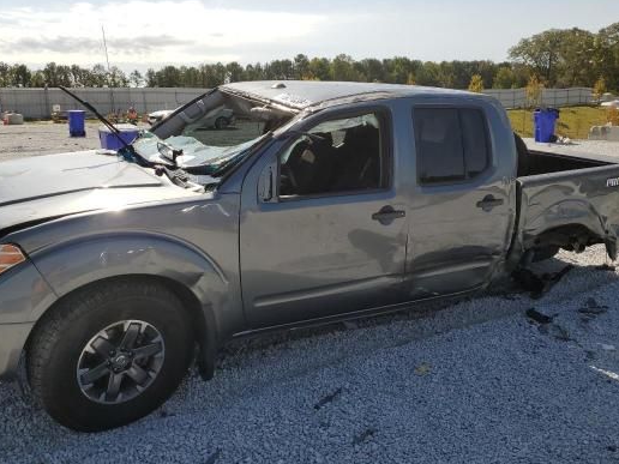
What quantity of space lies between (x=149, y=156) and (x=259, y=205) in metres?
1.17

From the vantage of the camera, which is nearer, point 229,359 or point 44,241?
point 44,241

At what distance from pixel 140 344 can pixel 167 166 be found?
4.11 feet

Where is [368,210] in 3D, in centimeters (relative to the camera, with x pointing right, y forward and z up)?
(38, 371, 14)

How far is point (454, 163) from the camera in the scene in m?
4.11

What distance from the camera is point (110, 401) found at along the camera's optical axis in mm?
3076

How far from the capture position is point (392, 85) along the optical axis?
445cm

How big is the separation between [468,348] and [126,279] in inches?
99.7

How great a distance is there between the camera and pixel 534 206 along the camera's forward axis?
461 centimetres

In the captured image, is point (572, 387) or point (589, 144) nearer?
point (572, 387)

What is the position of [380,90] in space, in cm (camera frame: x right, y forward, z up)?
(49, 406, 98)

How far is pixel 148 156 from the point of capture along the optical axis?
4.07 meters

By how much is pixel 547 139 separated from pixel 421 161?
1691 cm

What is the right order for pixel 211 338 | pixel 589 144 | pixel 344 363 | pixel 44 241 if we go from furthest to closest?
1. pixel 589 144
2. pixel 344 363
3. pixel 211 338
4. pixel 44 241

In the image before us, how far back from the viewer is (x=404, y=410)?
3455 mm

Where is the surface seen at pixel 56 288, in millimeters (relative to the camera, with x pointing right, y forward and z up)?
(-1253, 2792, -279)

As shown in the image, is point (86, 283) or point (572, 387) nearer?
point (86, 283)

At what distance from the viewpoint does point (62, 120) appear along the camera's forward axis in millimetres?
37092

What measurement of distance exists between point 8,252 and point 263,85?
8.08 feet

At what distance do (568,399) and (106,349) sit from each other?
2813 mm

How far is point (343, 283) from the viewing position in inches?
147

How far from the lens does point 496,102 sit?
14.6 feet

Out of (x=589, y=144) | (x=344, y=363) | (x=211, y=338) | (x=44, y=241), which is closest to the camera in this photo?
(x=44, y=241)
